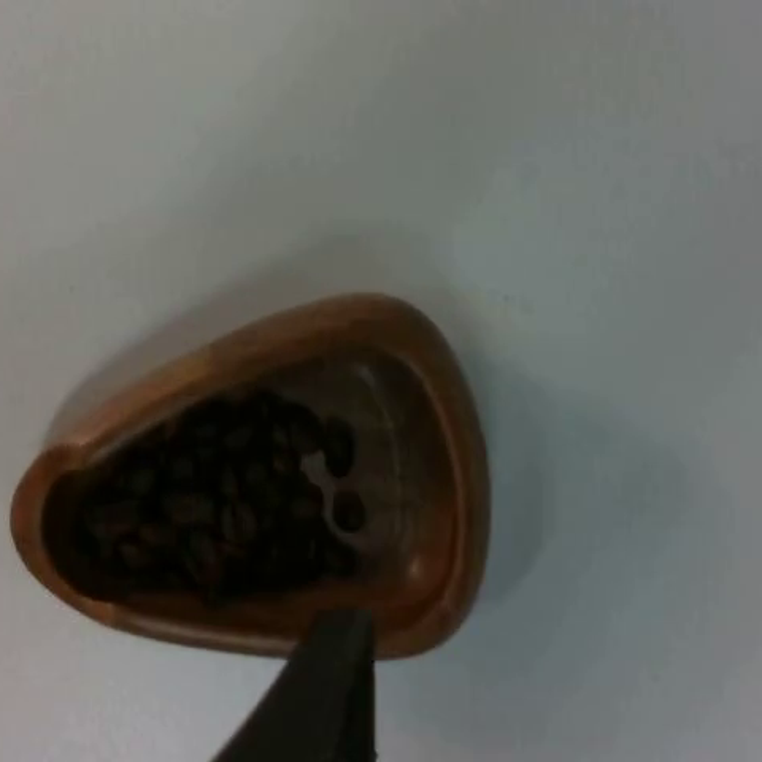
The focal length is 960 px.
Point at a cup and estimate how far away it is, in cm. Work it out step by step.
Position in the image: (457, 478)
Endpoints: (30, 467), (487, 480)
Size in the image = √((487 − 30)² + (480 − 467)²) = 457 px
True size ≈ 9.3 cm
Depth = focal length × true size / size in the image = 960 × 9.3 / 457 = 19.5 cm
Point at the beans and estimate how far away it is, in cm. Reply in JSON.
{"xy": [211, 508], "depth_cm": 20.3}
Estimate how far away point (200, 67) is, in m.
0.204
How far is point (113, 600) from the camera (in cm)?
19.8
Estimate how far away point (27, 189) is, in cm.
20.3
